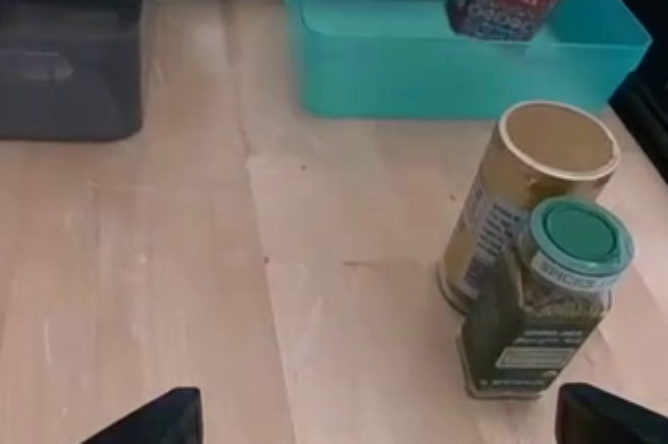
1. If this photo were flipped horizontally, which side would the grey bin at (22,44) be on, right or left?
Right.
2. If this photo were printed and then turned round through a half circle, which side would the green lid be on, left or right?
Left.
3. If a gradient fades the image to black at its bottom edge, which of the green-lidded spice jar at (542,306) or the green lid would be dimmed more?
The green-lidded spice jar.
